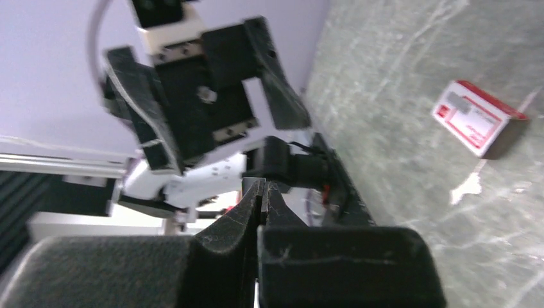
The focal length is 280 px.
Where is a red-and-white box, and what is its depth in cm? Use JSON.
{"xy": [482, 121], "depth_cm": 21.5}
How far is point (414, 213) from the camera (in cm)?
29.8
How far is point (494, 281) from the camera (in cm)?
20.9
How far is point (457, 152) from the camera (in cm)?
25.5
